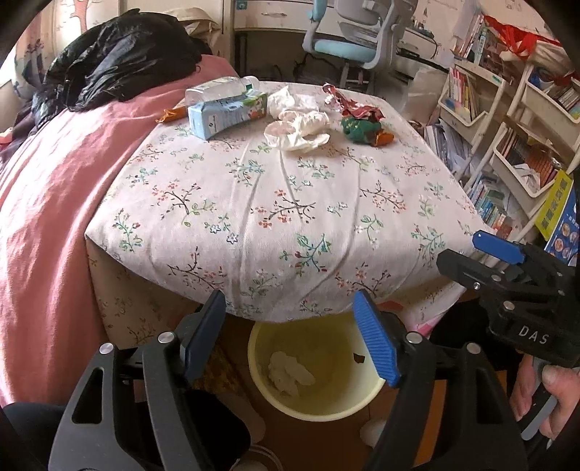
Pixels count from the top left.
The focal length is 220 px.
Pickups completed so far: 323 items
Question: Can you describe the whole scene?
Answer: This is a cluttered bedroom with a bed covered in a floral sheet and a pink cover, with a few small items lying on top. A pale yellow bin stands on the floor in front of the bed, and shelves packed with books are on the right. Black gripper parts show at the bottom and right edges, and there is a chair in the background.

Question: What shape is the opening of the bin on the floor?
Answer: The opening of the bin is round.

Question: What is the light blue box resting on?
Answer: The light blue box is resting on the bed with the floral sheet.

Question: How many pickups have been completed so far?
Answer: So far, 323 items have been picked up.

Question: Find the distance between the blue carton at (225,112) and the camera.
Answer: 260 mm

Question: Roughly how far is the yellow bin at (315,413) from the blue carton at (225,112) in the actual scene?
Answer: 432 mm

